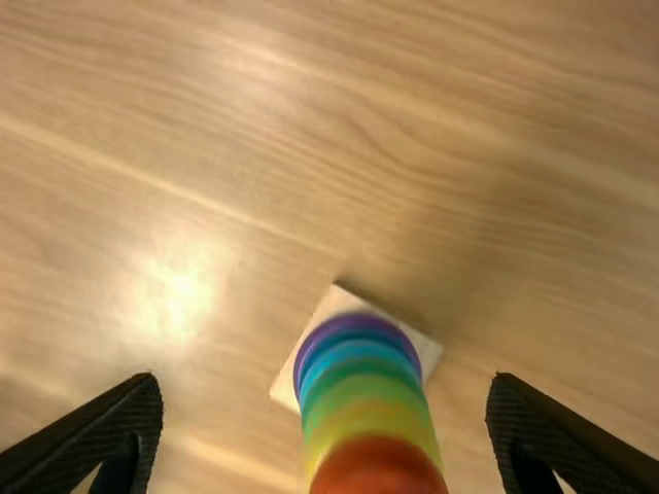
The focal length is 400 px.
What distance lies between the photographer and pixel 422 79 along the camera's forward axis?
0.27 metres

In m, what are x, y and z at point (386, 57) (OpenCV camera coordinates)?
(0.042, -0.128, 0.265)

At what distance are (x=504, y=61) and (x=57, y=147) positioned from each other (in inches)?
12.17

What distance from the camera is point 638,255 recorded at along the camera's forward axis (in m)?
0.27

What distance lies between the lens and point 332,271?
10.71 inches

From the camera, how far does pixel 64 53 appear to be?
27.0cm

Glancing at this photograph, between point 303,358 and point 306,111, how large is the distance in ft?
0.53

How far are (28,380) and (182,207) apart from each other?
167mm

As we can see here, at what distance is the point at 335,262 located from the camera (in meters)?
0.27

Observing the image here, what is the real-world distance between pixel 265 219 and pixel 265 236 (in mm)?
11

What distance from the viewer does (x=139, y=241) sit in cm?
27.5

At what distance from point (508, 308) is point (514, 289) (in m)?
0.01

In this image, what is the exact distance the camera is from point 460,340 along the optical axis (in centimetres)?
27.2

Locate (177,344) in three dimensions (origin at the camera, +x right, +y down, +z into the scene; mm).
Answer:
(-101, 66, 277)

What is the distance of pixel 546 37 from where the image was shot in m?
0.26

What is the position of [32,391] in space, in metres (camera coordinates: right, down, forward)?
(-0.207, 0.102, 0.281)

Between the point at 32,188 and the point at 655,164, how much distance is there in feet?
1.39

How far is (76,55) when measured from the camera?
270 millimetres
